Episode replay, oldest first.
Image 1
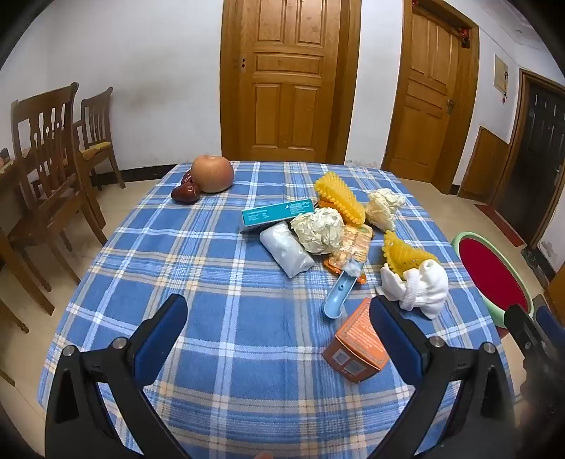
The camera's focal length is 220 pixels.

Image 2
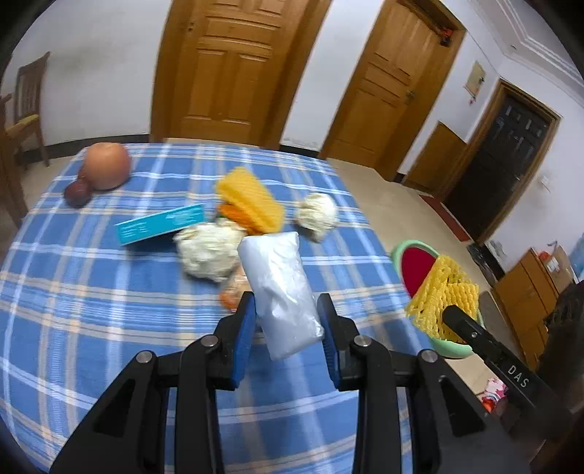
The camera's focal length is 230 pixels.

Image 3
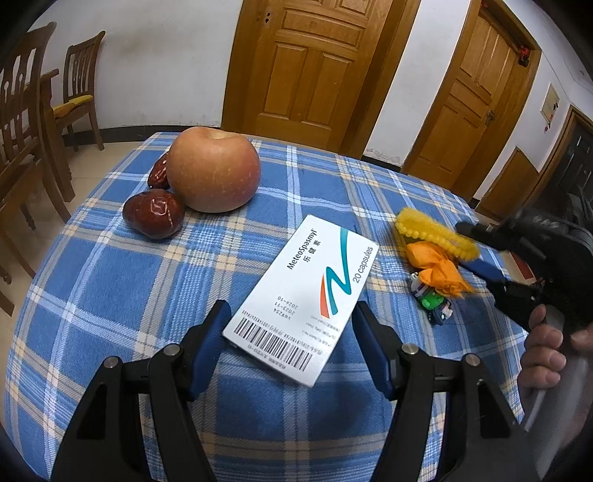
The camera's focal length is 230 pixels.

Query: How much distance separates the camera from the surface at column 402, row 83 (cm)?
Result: The distance between the lens and the surface at column 402, row 83 is 104.3cm.
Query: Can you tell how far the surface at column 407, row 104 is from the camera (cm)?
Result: Along the camera's viewing axis, the surface at column 407, row 104 is 115.1cm out.
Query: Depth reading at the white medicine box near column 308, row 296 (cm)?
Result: Measured from the camera, the white medicine box near column 308, row 296 is 10.8cm away.
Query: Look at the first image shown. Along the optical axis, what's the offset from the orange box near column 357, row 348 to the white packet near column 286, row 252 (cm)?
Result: Subtracting the depth of the orange box near column 357, row 348 from that of the white packet near column 286, row 252 gives 9.6cm.
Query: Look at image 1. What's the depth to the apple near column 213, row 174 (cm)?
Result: The apple near column 213, row 174 appears at a camera distance of 33.3cm.
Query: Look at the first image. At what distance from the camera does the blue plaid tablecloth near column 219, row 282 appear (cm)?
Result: The distance between the lens and the blue plaid tablecloth near column 219, row 282 is 21.8cm.
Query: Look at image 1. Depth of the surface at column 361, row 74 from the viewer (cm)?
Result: The estimated depth of the surface at column 361, row 74 from the camera is 118.4cm.
